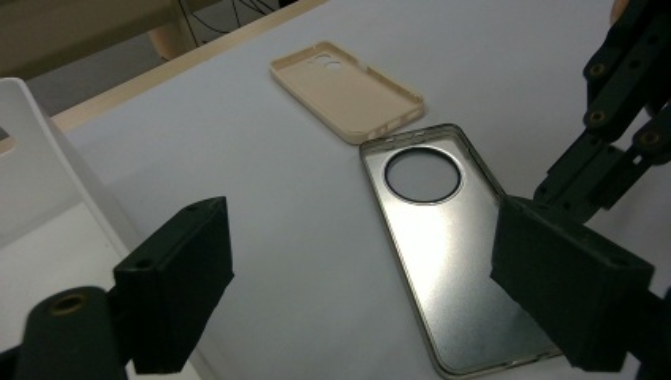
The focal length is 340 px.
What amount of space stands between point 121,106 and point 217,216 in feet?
1.164

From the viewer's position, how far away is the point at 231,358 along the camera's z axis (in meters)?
0.177

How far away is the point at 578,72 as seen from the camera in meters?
0.317

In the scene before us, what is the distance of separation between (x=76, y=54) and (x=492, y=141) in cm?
167.0

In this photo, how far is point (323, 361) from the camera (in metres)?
0.171

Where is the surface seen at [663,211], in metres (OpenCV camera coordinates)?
(0.202, 0.013, 0.210)

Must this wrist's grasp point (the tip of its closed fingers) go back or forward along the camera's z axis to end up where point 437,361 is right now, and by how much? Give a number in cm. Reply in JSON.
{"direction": "forward", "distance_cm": 5.2}

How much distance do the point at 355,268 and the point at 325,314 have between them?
0.033m

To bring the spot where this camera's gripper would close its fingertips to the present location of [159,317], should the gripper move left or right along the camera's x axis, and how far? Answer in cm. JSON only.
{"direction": "left", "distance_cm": 4.3}

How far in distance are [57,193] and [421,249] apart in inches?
10.16

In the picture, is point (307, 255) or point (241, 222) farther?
point (241, 222)

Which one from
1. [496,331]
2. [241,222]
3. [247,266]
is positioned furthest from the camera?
[241,222]

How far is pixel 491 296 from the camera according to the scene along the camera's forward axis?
18.4cm

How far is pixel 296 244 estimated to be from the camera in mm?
220

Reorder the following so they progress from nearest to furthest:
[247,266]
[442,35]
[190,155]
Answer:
[247,266] → [190,155] → [442,35]

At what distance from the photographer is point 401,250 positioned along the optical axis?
21.0cm

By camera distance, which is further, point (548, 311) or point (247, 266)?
point (247, 266)

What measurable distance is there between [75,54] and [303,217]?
1614mm

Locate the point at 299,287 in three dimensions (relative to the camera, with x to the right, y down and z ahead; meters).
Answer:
(-0.021, 0.057, 0.200)

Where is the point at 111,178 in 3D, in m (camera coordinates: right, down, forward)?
(-0.187, -0.010, 0.285)

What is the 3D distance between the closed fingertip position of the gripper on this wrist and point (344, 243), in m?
0.108

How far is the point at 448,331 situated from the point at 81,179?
0.605 feet

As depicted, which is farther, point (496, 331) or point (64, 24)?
point (64, 24)

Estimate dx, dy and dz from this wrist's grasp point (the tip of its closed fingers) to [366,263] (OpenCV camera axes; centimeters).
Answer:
(0.9, 3.7, 9.2)

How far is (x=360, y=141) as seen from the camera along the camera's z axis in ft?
0.916

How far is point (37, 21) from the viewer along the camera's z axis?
1231 mm

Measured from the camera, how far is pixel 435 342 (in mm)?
172
